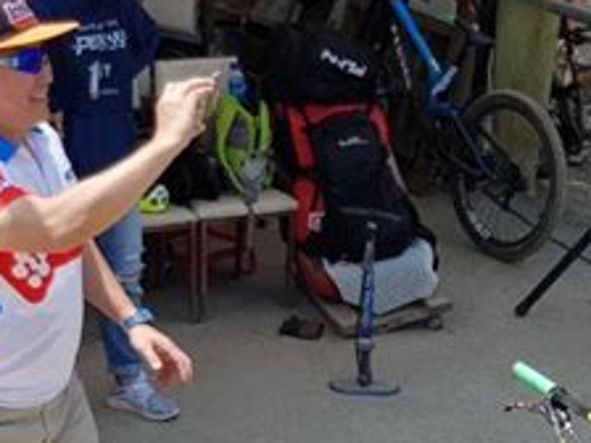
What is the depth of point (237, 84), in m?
6.547
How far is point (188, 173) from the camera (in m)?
6.285
